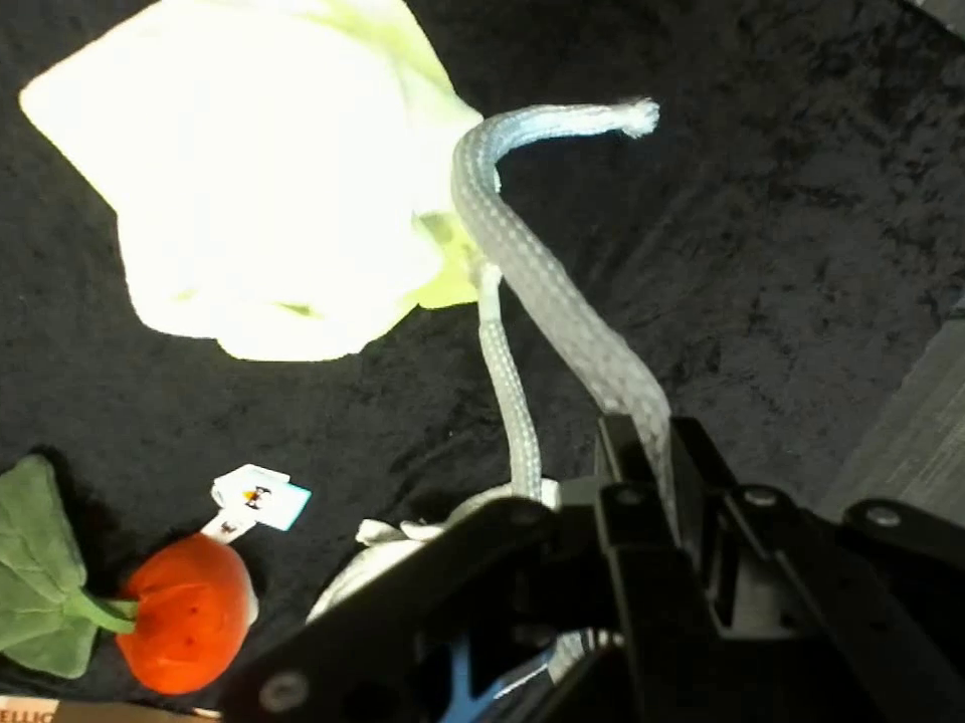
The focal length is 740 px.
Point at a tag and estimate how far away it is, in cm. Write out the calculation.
Location: (254, 493)
Opposite edges: (214, 483), (302, 508)
Size in pixels = √((302 - 214)² + (508 - 483)²) = 91 px
Physical size ≈ 5.4 cm
Depth = focal length · physical size / size in pixels = 740 · 5.4 / 91 = 43.9 cm
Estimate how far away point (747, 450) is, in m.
0.508
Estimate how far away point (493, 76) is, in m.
0.380
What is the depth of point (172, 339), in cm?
40.6
